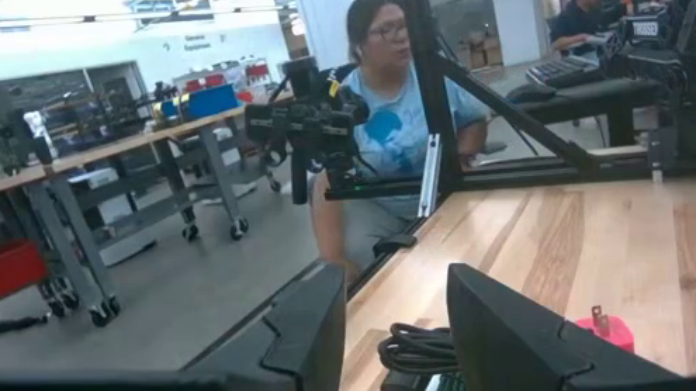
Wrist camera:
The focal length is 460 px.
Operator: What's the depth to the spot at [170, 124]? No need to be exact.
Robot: 3.57 metres
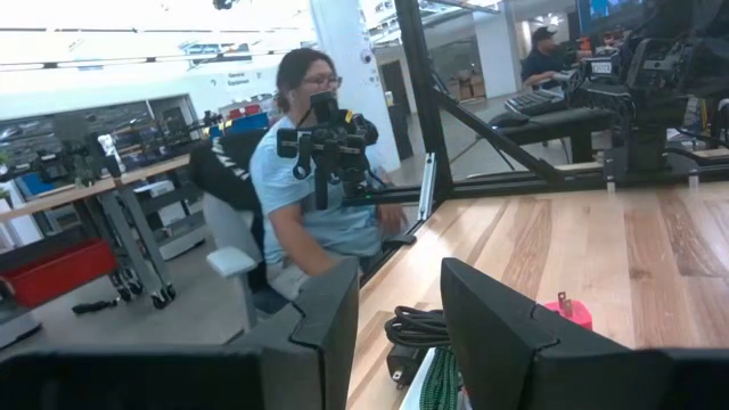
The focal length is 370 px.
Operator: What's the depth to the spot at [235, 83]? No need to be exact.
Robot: 4.81 metres
